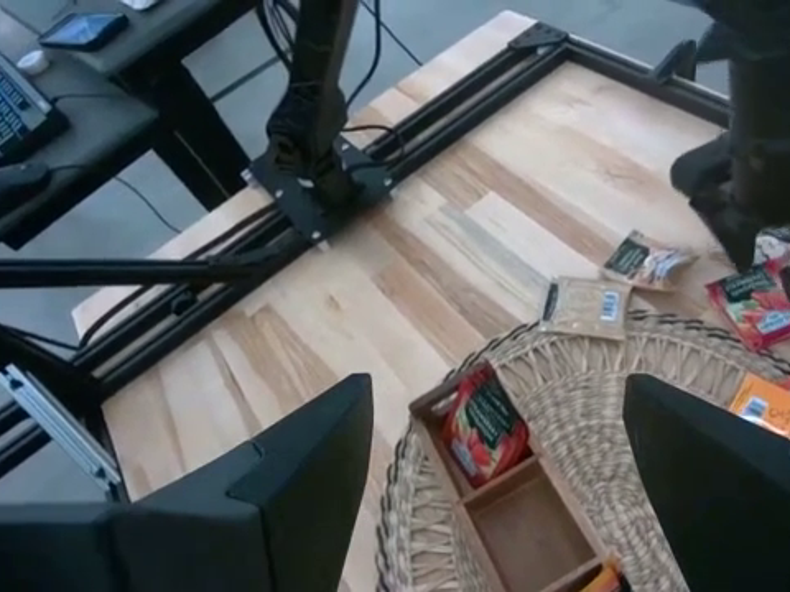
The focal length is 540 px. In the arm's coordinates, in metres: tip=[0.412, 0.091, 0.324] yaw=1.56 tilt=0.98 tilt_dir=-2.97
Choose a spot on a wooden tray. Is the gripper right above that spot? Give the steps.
Wooden tray: at (512, 510)
Going straight down, the gripper lands at: (580, 582)
Offset right in the image ≈ -0.045 m
Offset up in the image ≈ 0.051 m
Image right, in the arm's axes = (cos(yaw), sin(yaw)) = (cos(1.56), sin(1.56)) = (0.011, 1.000)
Image up, in the arm's axes = (-sin(yaw), cos(yaw)) = (-1.000, 0.011)
Move = offset right × image right + offset up × image up = -0.045 × (0.011, 1.000) + 0.051 × (-1.000, 0.011) = (-0.051, -0.044) m
Goal = tip + move = (0.412, 0.091) + (-0.051, -0.044) = (0.361, 0.047) m
Length of the move = √((-0.051)² + (-0.044)²) = 0.067 m
Lined up (within 0.02 m)? 0.067 ≥ 0.02, so no
